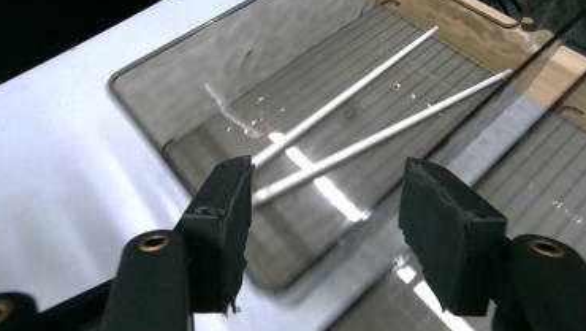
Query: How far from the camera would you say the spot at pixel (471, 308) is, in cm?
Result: About 7.4 cm from the camera.
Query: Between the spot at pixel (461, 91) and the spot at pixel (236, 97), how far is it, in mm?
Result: Close to 179 mm.
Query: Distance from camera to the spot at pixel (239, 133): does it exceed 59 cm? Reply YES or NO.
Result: NO.
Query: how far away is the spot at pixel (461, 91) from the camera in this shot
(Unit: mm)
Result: I'd say 268 mm.
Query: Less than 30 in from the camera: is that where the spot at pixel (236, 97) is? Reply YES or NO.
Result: YES.
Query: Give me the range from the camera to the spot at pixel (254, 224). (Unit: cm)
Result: That's 23.0 cm.
